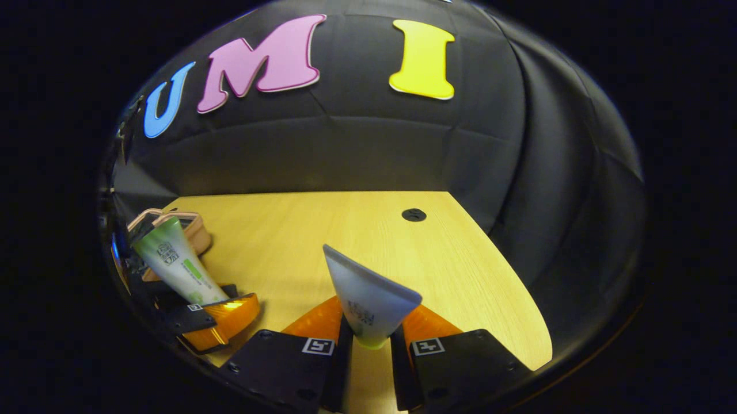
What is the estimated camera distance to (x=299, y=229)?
0.355 meters

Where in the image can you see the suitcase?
[196,230]

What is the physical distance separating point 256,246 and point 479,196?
0.627 metres

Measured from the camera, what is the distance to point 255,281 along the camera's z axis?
0.746 ft

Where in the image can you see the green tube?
[178,267]

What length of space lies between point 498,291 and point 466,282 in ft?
0.196

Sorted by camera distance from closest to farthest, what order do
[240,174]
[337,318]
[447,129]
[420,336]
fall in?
[420,336] → [337,318] → [447,129] → [240,174]

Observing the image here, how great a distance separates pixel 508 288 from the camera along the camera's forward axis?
0.199m

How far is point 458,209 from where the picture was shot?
429mm

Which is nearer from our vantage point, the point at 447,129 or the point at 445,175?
the point at 447,129

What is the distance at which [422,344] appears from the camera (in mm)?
62

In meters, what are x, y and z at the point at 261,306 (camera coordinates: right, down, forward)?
(-0.146, 0.146, 0.187)

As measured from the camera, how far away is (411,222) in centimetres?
37.9

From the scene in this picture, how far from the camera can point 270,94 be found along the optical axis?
0.294m

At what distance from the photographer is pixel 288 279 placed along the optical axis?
0.787 feet

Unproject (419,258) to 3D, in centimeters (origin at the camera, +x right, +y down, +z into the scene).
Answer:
(8.1, 8.6, 28.4)

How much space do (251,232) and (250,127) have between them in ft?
0.961

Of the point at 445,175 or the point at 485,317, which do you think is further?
the point at 445,175

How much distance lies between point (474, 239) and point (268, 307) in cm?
37.6
